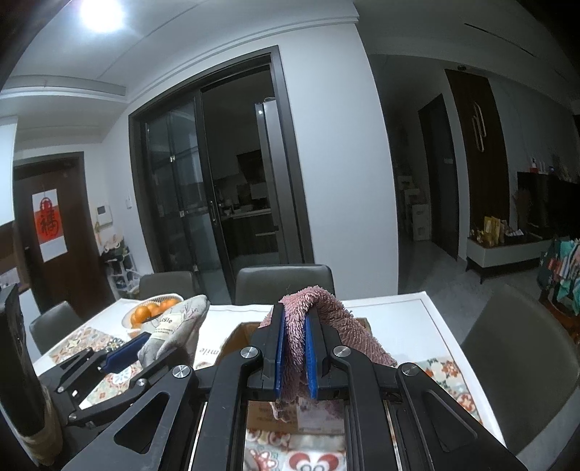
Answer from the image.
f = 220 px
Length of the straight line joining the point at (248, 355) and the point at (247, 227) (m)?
3.69 m
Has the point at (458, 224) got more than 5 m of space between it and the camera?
no
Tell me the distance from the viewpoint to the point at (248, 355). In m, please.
0.07 m
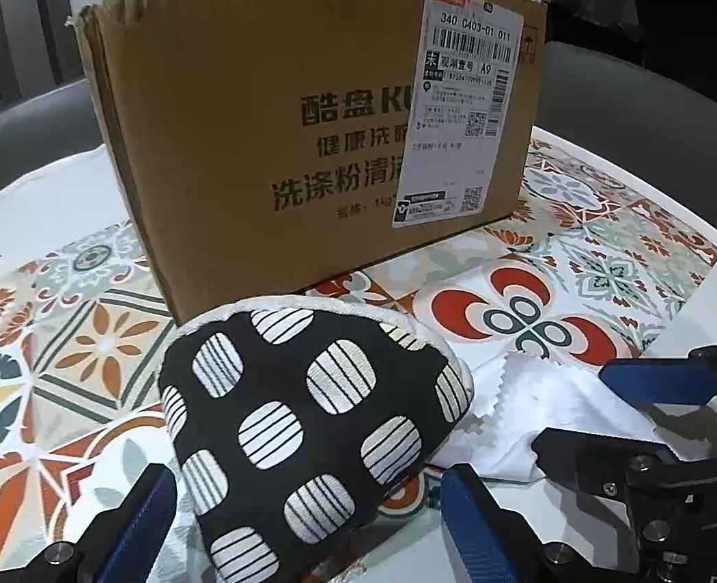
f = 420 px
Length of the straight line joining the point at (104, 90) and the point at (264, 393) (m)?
0.11 m
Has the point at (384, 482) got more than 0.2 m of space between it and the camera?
no
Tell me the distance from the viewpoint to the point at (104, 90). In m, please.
0.11 m
